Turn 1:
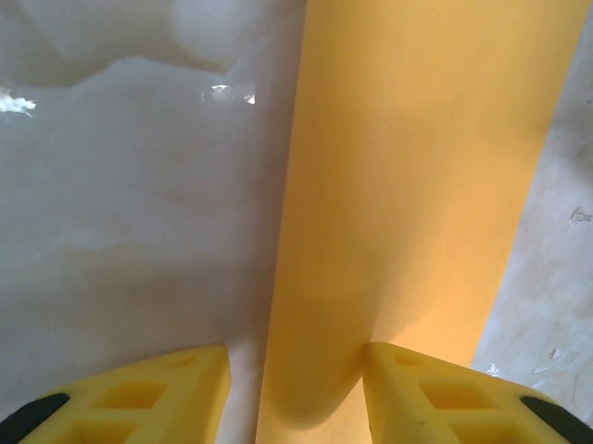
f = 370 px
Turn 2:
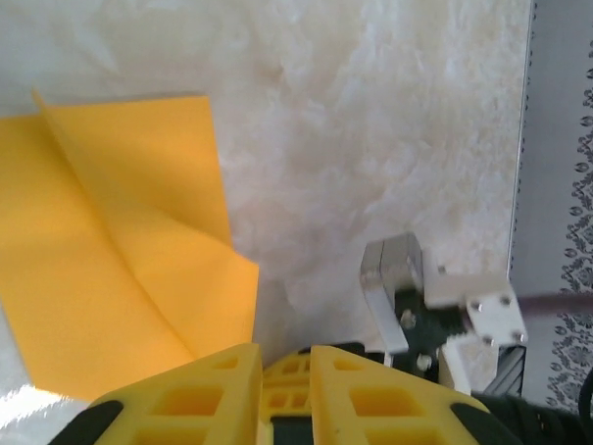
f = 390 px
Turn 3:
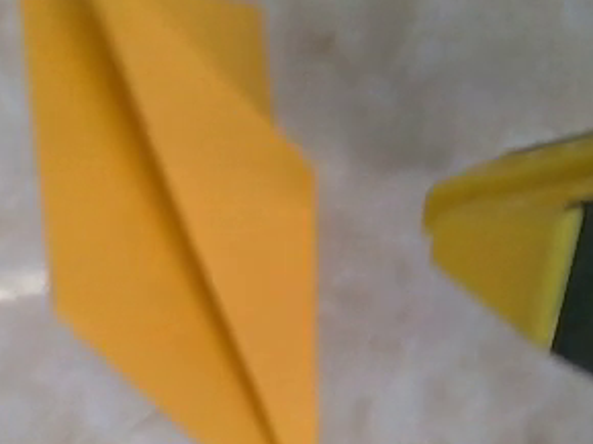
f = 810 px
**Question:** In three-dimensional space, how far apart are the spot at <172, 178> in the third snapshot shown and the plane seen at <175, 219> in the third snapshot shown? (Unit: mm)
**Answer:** Roughly 13 millimetres.

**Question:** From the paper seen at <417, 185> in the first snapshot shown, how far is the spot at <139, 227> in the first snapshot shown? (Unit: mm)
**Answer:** Roughly 65 millimetres.

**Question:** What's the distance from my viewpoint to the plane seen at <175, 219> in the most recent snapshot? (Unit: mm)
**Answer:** Roughly 254 millimetres.

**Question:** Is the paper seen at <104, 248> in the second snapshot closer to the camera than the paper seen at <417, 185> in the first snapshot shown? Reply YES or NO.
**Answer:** NO.

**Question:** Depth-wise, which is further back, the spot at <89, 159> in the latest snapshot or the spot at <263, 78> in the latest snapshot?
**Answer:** The spot at <263, 78> in the latest snapshot.

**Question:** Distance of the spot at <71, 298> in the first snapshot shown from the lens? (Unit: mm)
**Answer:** Roughly 73 millimetres.

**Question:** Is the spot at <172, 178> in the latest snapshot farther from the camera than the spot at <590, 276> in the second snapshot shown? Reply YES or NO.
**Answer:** NO.

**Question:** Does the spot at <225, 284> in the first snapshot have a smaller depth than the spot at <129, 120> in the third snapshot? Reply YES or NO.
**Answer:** YES.

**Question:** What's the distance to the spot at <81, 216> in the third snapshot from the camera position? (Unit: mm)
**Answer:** Roughly 229 millimetres.

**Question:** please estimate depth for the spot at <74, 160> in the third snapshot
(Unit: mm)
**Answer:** Roughly 229 millimetres.

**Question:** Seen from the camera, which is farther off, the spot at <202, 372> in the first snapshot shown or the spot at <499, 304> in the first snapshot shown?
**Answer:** The spot at <499, 304> in the first snapshot shown.

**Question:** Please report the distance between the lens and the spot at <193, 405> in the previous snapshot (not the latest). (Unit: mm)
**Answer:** Roughly 71 millimetres.

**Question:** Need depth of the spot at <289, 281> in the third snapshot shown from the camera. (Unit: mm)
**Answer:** Roughly 285 millimetres.

